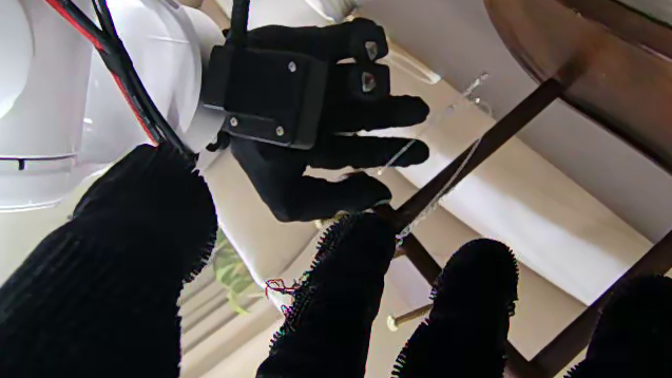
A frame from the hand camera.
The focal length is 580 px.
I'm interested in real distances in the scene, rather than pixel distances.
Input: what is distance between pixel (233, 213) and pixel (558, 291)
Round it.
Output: approximately 35 centimeters
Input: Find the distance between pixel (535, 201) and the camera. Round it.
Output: approximately 59 centimeters
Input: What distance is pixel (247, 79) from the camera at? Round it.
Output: approximately 26 centimeters
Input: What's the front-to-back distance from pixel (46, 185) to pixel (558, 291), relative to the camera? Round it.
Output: approximately 37 centimeters
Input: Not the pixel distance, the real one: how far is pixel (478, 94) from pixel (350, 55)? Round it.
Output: approximately 32 centimeters
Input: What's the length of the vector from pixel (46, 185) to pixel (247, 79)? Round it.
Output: approximately 9 centimeters
